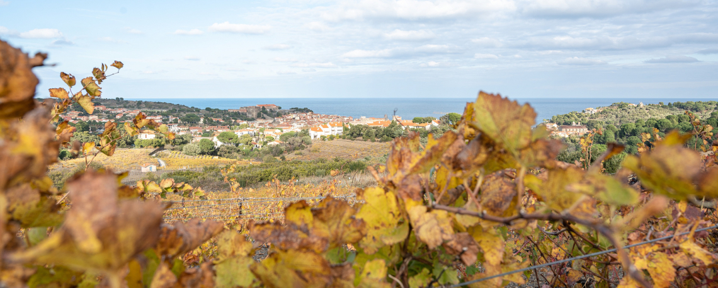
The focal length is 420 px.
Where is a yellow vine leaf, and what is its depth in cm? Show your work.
Location: (504, 121)
Edges: (475, 102), (531, 138)
Apparent size = sqrt((531 - 475)**2 + (138 - 102)**2) = 67 px
True size ~ 10.0 cm
Distance = focal length * true size / apparent size = 420 * 10.0 / 67 = 62.7 cm
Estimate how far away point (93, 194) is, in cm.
53.4
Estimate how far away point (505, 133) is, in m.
0.627
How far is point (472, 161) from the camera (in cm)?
65.1
